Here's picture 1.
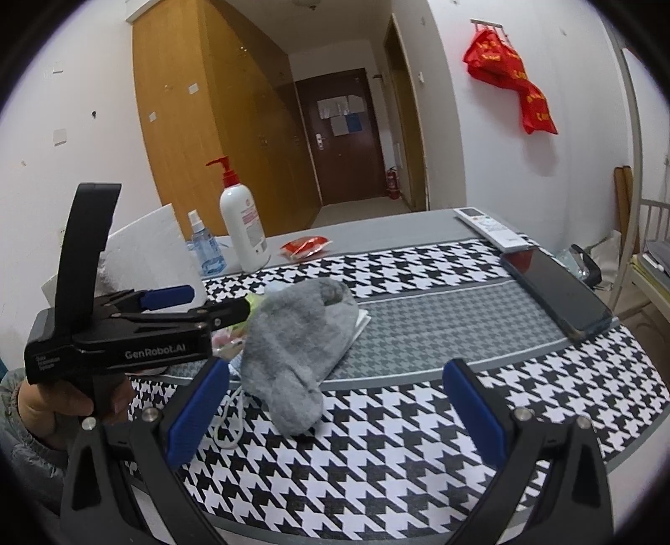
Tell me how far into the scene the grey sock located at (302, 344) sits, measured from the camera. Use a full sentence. The grey sock located at (302, 344) is at a depth of 20 centimeters.
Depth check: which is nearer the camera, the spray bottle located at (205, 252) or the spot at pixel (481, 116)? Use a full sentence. Of the spot at pixel (481, 116) and the spray bottle located at (205, 252), the one nearer the lens is the spray bottle located at (205, 252).
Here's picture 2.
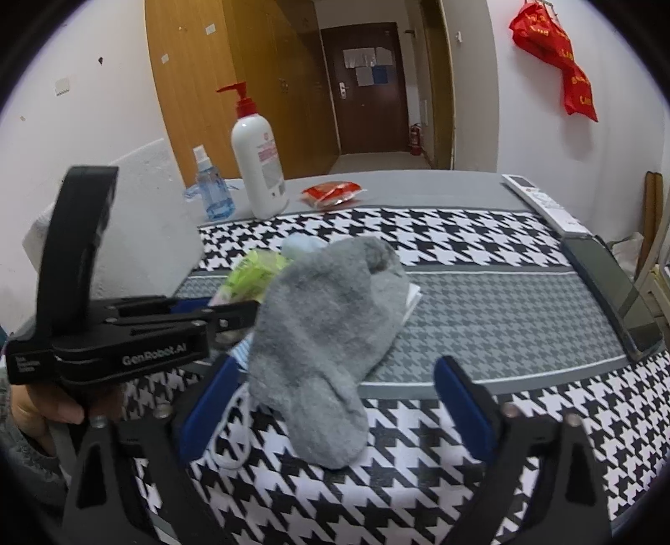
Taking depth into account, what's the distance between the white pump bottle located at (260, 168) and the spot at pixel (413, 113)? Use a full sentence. Between the white pump bottle located at (260, 168) and the spot at pixel (413, 113), the distance is 362 centimeters.
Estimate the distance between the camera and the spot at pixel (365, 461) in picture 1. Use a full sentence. Relative to the camera, the spot at pixel (365, 461) in picture 1 sits at a depth of 14 centimeters.
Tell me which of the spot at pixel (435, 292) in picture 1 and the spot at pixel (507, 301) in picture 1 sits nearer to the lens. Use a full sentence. From the camera's viewpoint, the closer of the spot at pixel (435, 292) in picture 1 and the spot at pixel (507, 301) in picture 1 is the spot at pixel (507, 301) in picture 1.
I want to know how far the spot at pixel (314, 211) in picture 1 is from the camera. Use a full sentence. The z-distance from the camera to the spot at pixel (314, 211) in picture 1 is 336 centimeters.
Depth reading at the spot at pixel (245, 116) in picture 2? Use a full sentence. Along the camera's viewing axis, the spot at pixel (245, 116) in picture 2 is 26 centimeters out.
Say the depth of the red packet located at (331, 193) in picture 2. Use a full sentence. The red packet located at (331, 193) in picture 2 sits 32 centimeters from the camera.
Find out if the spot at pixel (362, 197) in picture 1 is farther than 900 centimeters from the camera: no
